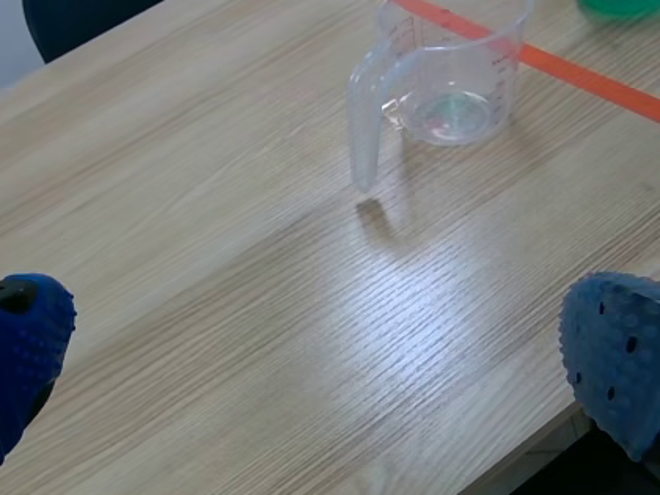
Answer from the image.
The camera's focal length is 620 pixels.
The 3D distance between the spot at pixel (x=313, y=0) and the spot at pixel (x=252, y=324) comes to thirty-eight centimetres.
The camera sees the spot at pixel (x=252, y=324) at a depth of thirty-six centimetres.
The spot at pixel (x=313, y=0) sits sixty-one centimetres from the camera.
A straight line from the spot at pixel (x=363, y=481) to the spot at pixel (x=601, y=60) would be thirty-five centimetres long.
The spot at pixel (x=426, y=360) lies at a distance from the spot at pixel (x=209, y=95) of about thirty-two centimetres.
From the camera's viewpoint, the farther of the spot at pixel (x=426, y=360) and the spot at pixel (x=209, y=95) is the spot at pixel (x=209, y=95).
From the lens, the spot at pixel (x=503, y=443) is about twenty-nine centimetres away.
